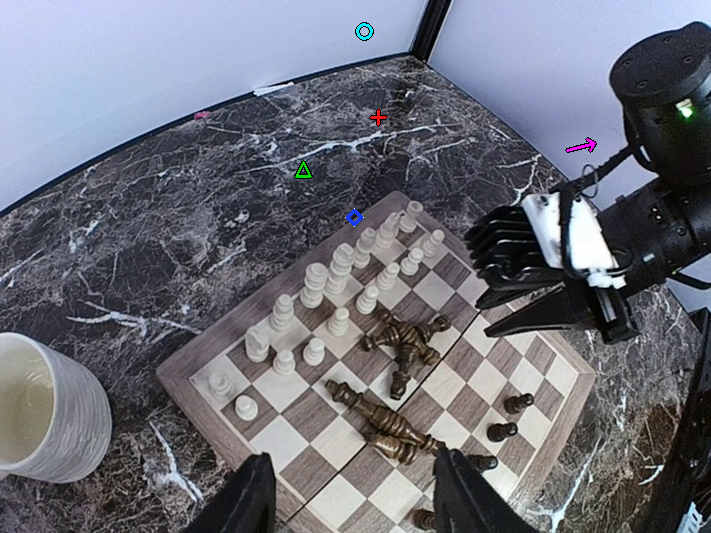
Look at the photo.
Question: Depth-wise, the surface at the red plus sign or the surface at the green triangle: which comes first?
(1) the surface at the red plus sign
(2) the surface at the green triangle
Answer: 2

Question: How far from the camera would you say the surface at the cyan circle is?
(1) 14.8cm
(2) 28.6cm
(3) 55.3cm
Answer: 3

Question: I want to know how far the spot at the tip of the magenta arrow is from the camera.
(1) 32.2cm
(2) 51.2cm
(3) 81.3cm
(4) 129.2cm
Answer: 2

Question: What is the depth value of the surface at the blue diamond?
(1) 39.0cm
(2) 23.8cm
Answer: 1

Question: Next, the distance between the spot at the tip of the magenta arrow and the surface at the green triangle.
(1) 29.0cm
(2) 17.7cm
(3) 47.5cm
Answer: 3

